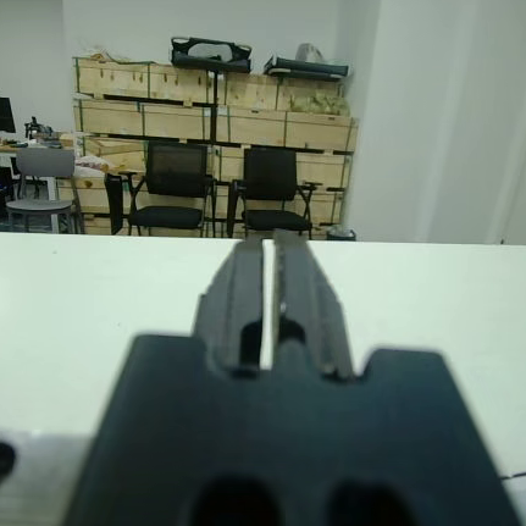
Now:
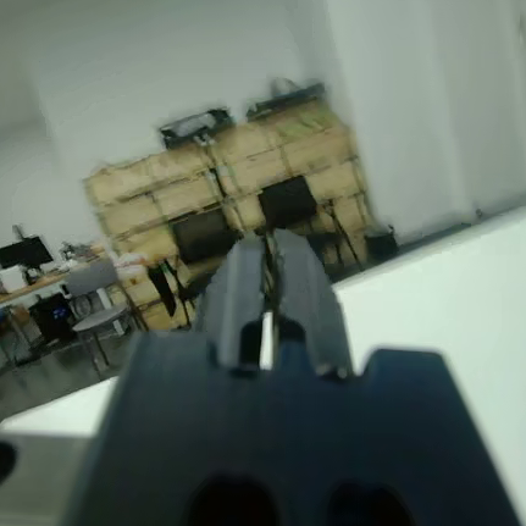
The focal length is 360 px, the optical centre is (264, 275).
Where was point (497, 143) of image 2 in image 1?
[475, 195]
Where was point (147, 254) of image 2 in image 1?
[112, 163]
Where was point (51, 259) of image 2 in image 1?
[14, 130]
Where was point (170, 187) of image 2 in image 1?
[161, 104]
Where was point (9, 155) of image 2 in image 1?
[5, 2]
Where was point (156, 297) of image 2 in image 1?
[106, 210]
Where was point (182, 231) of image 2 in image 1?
[156, 153]
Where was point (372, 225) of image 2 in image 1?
[338, 223]
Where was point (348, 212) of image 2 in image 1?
[321, 203]
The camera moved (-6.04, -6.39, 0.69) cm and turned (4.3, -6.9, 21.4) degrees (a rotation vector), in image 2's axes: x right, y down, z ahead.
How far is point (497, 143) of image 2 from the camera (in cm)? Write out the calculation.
Same point in image 1: (475, 195)
Lens distortion: small
With the camera's turn undone = (475, 195) rotated by (-4.3, 6.9, -21.4) degrees = (489, 134)
Disparity in y = 134 - 143 = -9 px, too small to triangulate
Estimated depth ~ 251.5 cm
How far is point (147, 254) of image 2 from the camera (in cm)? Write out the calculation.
Same point in image 1: (112, 163)
Lens distortion: small
With the camera's turn undone = (112, 163) rotated by (-4.3, 6.9, -21.4) degrees = (138, 247)
Disparity in x = 138 - 147 = -9 px, too small to triangulate
Estimated depth ~ 271.0 cm
